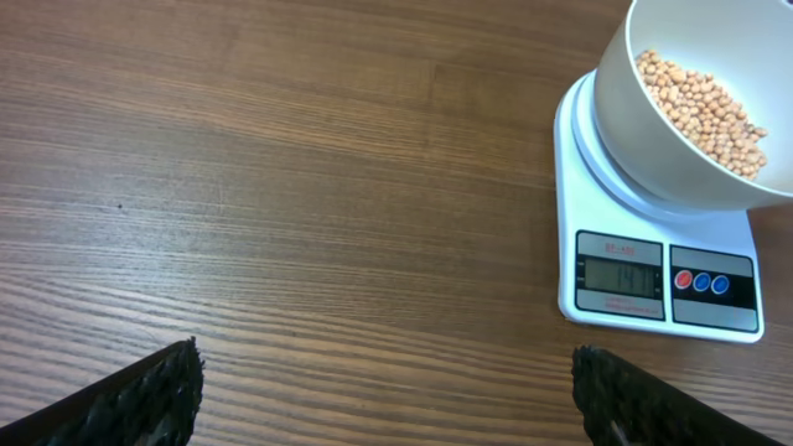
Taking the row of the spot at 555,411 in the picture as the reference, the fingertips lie above it.
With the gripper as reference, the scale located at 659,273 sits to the right.
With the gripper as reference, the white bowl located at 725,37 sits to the right.
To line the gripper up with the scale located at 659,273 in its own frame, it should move 0.18 meters right and 0.08 meters down.
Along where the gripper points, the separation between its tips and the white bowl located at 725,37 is 0.26 meters.
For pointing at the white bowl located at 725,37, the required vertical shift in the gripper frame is up.
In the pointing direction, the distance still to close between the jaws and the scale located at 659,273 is 0.17 meters.
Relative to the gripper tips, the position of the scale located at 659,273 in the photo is higher.
